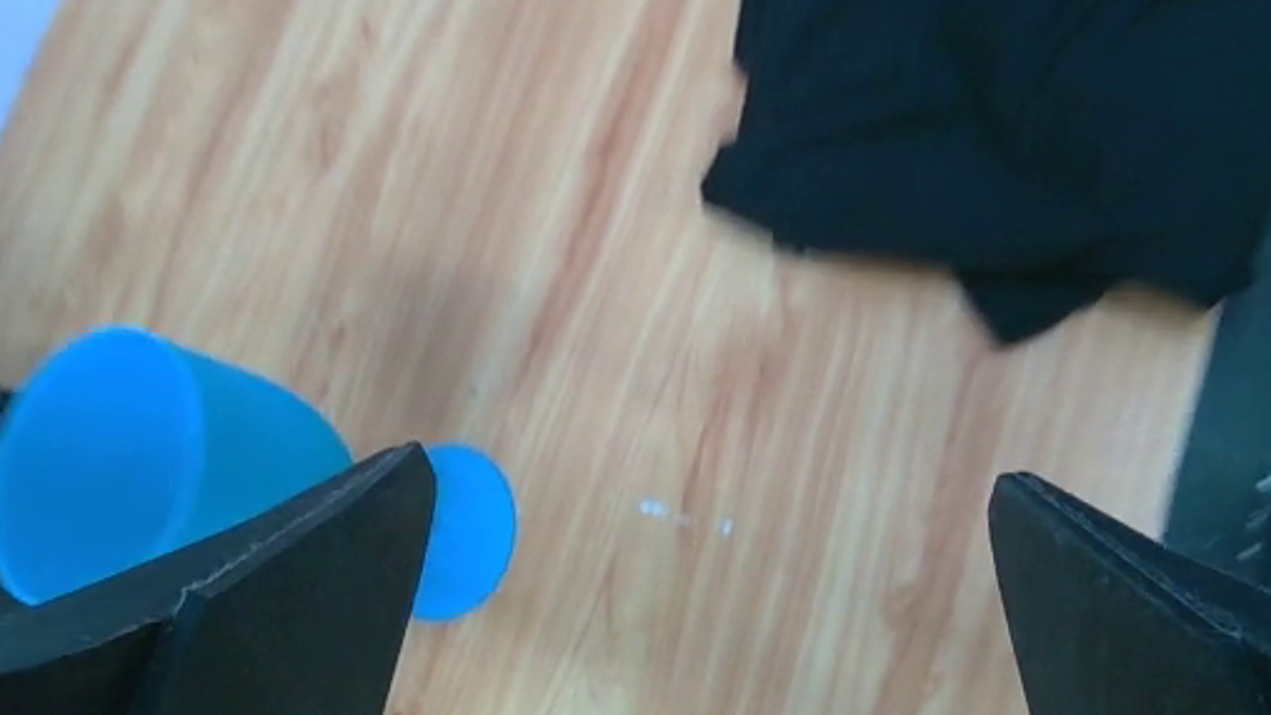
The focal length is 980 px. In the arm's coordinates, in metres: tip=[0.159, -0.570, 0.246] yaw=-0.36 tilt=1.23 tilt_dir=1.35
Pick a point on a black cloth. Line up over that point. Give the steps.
Black cloth: pixel (1019, 16)
Where the gripper would land: (936, 607)
Offset right in the image ≈ 0.047 m
Offset up in the image ≈ 0.198 m
Image right, in the arm's axes = (cos(yaw), sin(yaw)) = (cos(-0.36), sin(-0.36)) = (0.936, -0.352)
Image up, in the arm's axes = (-sin(yaw), cos(yaw)) = (0.352, 0.936)
Move = offset right × image right + offset up × image up = 0.047 × (0.936, -0.352) + 0.198 × (0.352, 0.936) = (0.114, 0.169) m
Goal = tip + move = (0.159, -0.570) + (0.114, 0.169) = (0.273, -0.401) m
Distance to move = √(0.114² + 0.169²) = 0.204 m
Already lined up (within 0.02 m)? 0.204 ≥ 0.02, so no
